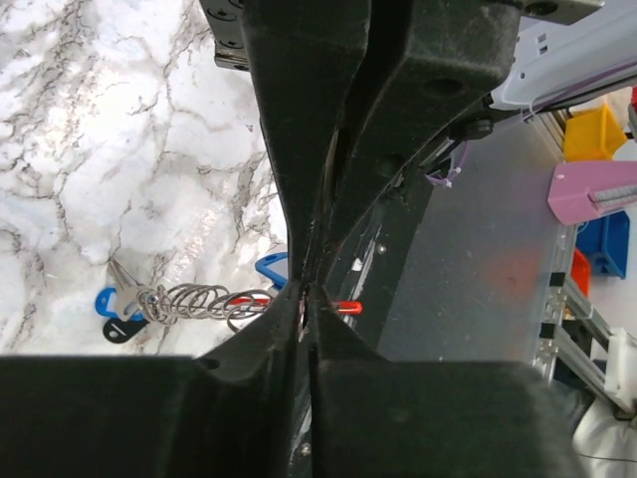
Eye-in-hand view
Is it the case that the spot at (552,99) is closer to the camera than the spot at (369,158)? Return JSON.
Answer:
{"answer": false}
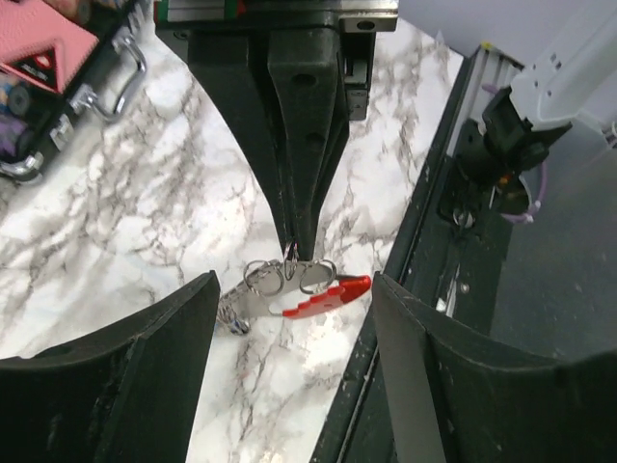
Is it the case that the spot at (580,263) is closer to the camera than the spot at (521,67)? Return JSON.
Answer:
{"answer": true}
